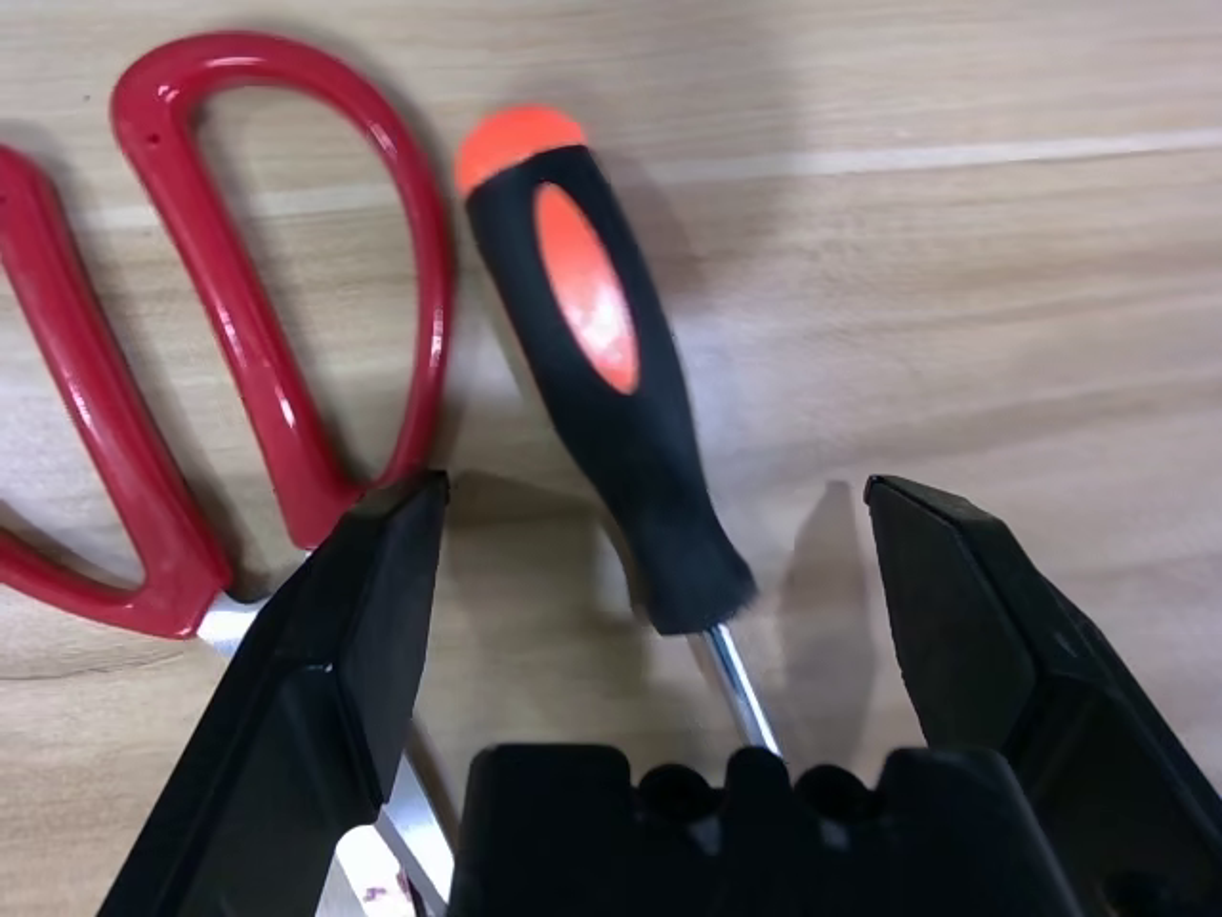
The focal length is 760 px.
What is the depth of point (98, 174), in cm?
12.7
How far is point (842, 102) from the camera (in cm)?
13.7
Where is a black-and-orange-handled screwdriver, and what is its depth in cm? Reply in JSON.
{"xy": [554, 237], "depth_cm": 11.0}
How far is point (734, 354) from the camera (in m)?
0.135
